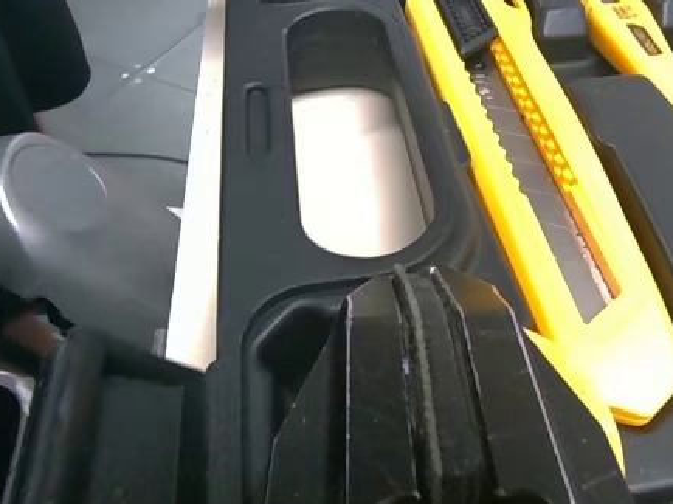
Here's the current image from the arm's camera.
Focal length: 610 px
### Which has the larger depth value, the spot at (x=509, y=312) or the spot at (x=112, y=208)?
The spot at (x=112, y=208)

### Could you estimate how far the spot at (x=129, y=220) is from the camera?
Approximately 14.2 in

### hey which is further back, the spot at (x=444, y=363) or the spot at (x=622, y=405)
The spot at (x=622, y=405)

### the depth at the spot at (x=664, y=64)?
Approximately 5.7 in

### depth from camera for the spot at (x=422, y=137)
Approximately 5.2 in

